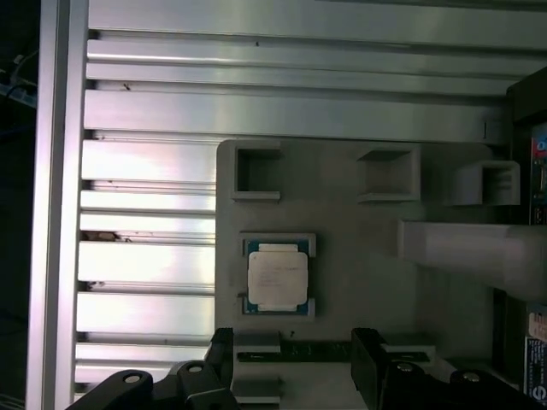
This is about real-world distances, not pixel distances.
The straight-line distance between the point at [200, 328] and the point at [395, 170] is nineteen centimetres.
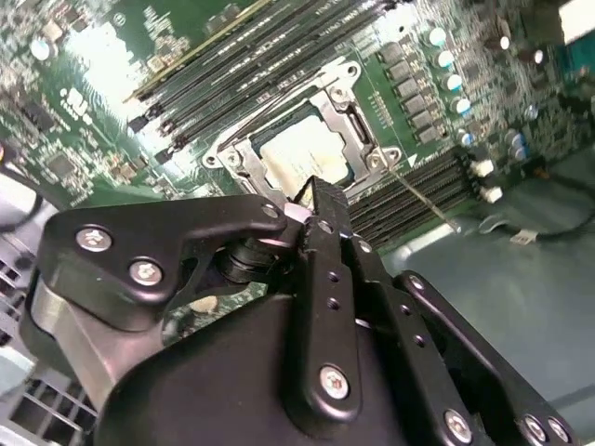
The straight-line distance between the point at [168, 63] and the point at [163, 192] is eight centimetres.
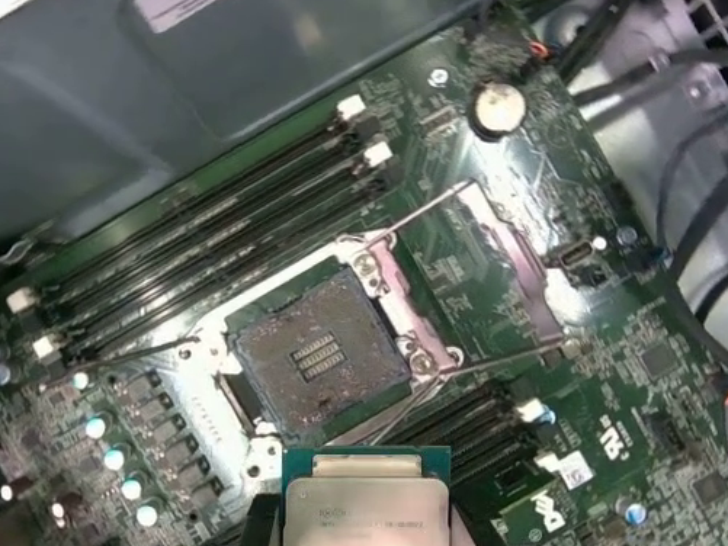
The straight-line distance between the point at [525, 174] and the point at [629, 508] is fourteen centimetres.
